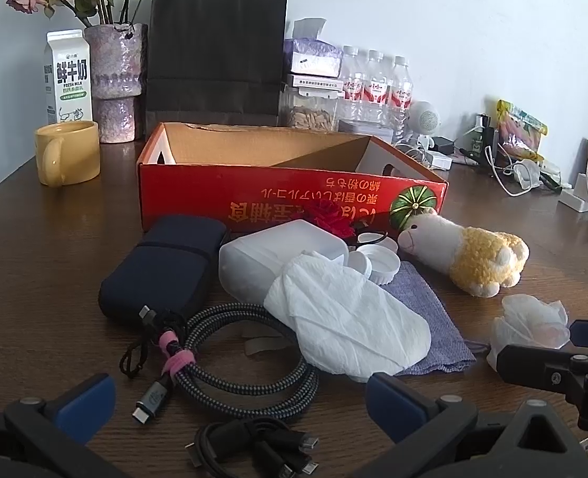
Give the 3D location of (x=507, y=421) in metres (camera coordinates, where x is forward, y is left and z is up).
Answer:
(0.082, -0.056, -0.044)

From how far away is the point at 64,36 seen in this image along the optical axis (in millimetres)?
554

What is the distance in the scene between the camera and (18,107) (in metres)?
0.700

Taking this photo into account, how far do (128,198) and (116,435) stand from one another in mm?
341

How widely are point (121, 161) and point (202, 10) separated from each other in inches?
12.90

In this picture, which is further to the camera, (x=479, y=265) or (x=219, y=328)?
(x=479, y=265)

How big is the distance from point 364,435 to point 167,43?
70.7 centimetres

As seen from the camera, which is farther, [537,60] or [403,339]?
[537,60]

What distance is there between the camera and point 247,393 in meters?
0.198

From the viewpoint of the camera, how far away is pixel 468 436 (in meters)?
0.083

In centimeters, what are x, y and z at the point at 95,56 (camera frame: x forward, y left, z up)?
(60.6, 35.0, 34.9)

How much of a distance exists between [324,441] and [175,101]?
0.669 metres

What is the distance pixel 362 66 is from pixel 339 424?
2.608 feet

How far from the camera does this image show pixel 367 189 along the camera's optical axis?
399 mm

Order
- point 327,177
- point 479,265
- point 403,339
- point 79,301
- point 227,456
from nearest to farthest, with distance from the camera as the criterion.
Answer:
1. point 227,456
2. point 403,339
3. point 79,301
4. point 479,265
5. point 327,177

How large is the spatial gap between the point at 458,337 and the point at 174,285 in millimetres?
211

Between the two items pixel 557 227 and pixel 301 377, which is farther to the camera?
pixel 557 227

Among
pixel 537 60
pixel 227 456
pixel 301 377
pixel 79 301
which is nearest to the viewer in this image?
pixel 227 456

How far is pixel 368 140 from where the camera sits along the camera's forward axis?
2.007 ft

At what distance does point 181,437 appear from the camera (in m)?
0.178

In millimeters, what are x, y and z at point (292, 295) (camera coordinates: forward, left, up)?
(241, 1, -35)

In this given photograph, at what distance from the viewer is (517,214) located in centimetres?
62.7

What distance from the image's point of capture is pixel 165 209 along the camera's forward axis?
0.366 metres
